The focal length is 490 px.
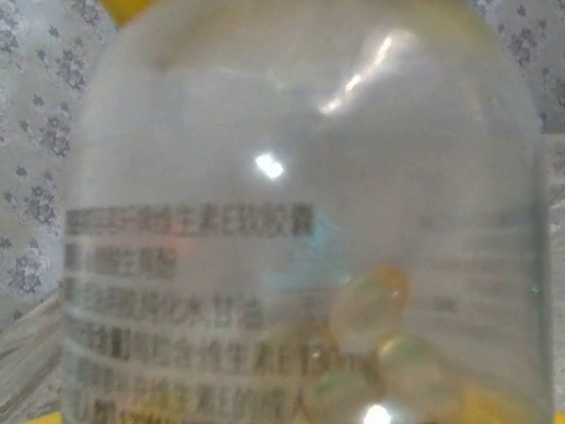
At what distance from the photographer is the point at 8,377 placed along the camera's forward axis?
19.08 inches

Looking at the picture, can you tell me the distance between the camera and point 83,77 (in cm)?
64.0

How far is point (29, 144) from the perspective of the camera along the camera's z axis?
23.36 inches

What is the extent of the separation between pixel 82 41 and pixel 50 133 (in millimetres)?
127

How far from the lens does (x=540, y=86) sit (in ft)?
2.21

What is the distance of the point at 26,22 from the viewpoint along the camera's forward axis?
22.89 inches

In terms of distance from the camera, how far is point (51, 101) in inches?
24.05

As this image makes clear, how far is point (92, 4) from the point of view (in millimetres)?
641

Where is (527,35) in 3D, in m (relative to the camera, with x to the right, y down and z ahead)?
(0.332, -0.240, 0.649)

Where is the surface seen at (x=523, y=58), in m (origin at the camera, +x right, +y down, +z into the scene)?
(0.336, -0.214, 0.667)

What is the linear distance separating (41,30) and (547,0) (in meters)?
0.63

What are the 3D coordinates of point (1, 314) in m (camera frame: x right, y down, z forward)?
(-0.332, 0.121, 0.582)

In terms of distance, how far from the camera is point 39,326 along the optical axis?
55.3cm

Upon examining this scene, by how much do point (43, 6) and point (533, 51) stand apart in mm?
632

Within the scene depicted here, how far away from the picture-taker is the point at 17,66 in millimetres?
578
